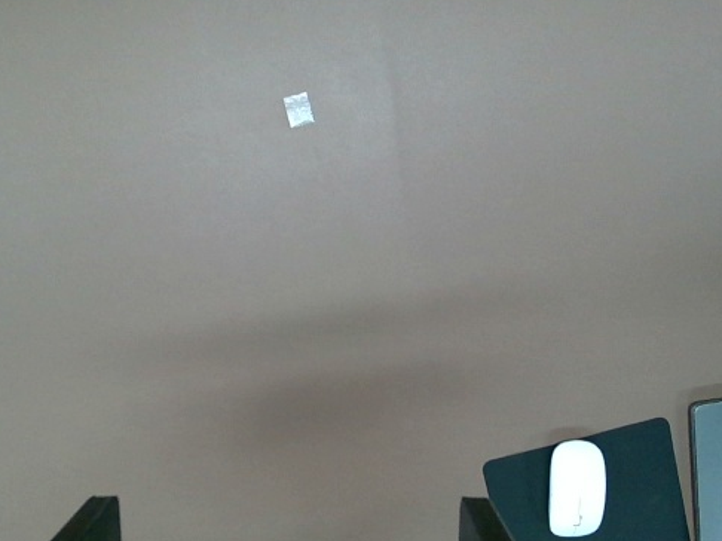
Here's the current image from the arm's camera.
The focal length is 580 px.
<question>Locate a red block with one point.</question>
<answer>Not found</answer>
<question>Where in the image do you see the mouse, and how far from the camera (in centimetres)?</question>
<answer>(575, 488), 61.4 cm</answer>
